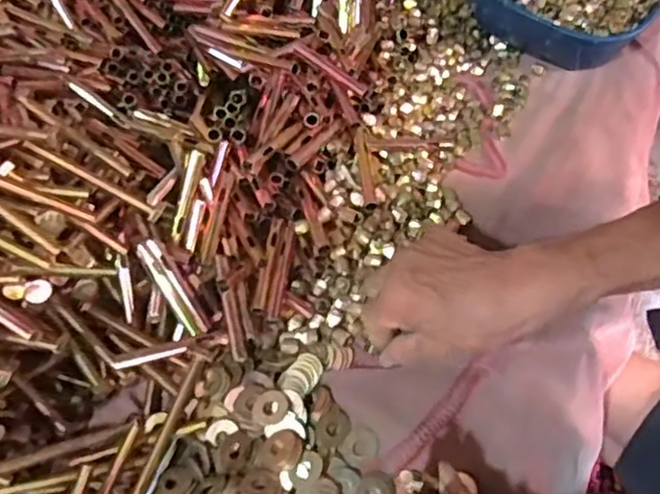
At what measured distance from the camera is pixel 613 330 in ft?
1.647

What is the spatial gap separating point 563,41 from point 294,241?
0.309 metres

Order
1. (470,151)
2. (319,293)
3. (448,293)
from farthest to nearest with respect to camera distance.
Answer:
(470,151), (319,293), (448,293)

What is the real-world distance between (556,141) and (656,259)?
0.667 feet

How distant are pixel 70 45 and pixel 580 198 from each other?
1.714 feet

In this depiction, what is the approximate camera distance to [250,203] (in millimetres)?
555

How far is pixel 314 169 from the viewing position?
1.788 feet

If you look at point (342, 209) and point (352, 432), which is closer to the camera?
point (352, 432)

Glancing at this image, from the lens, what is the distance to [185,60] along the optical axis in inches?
25.86

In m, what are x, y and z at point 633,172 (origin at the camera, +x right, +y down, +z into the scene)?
(0.278, -0.066, 0.536)

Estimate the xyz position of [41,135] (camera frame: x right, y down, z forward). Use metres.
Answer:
(-0.204, -0.084, 0.493)

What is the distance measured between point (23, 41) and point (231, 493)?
0.461m

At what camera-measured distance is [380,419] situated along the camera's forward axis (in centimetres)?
47.3

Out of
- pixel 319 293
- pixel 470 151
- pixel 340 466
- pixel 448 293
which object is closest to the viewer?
pixel 448 293

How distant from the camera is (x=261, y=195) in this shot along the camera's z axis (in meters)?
0.544

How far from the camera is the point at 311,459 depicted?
463 mm

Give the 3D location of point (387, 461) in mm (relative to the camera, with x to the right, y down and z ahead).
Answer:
(43, 146, 459)

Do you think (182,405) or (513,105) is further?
(513,105)

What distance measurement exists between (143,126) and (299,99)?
14.0cm

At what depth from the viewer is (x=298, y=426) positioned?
476 millimetres

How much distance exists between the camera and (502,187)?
0.551m

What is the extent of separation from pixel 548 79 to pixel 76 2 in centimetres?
49.0

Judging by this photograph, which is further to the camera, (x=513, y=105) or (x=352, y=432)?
(x=513, y=105)
